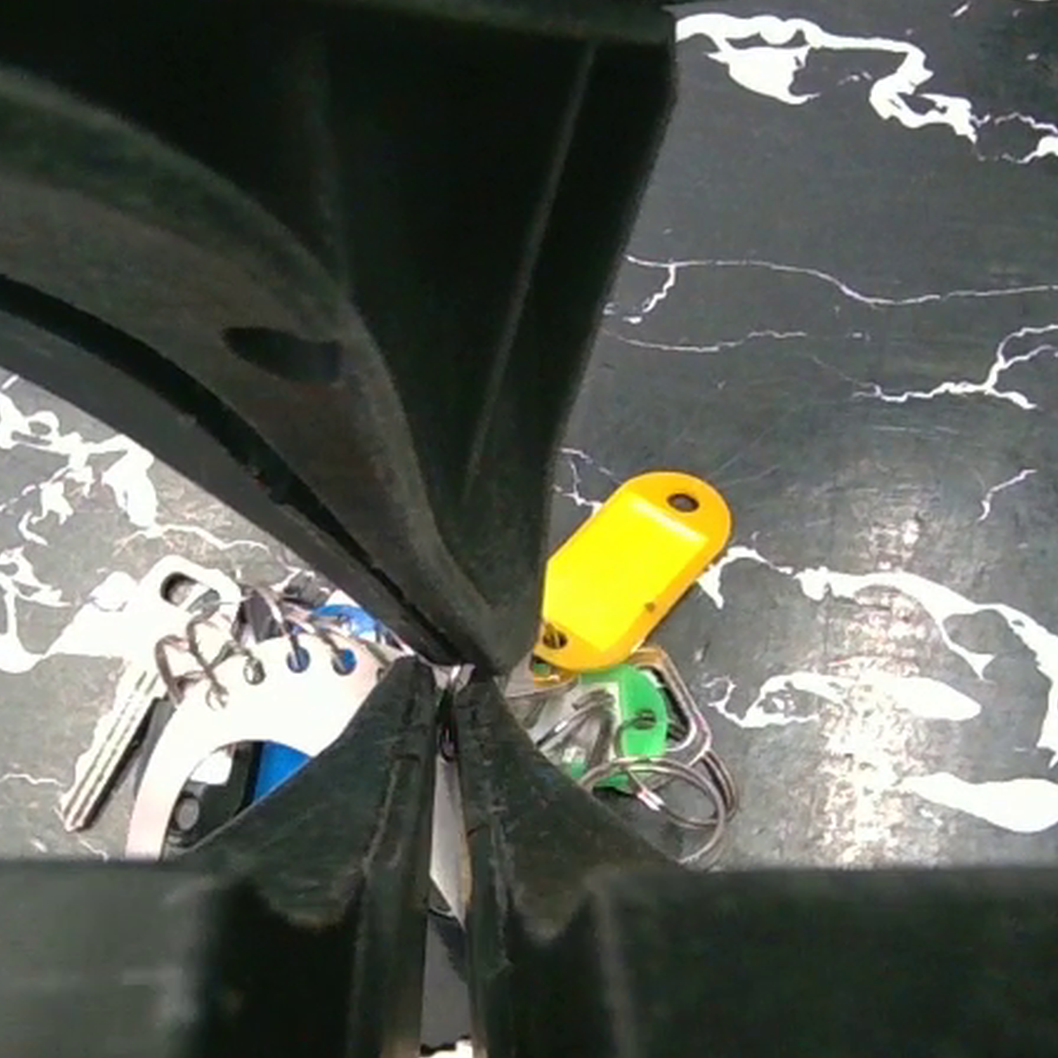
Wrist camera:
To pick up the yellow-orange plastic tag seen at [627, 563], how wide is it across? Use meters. My estimate is 0.021 meters.
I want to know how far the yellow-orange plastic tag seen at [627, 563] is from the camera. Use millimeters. The camera is 176 millimeters from the yellow-orange plastic tag seen at [627, 563].
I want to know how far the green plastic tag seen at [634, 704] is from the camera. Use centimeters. It's roughly 17.1 centimeters from the lens.
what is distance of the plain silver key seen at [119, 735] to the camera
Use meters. Depth: 0.187 meters.
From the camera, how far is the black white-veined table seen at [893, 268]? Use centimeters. Maybe 20.0 centimeters.
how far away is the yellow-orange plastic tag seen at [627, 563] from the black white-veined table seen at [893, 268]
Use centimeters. My estimate is 8.5 centimeters.
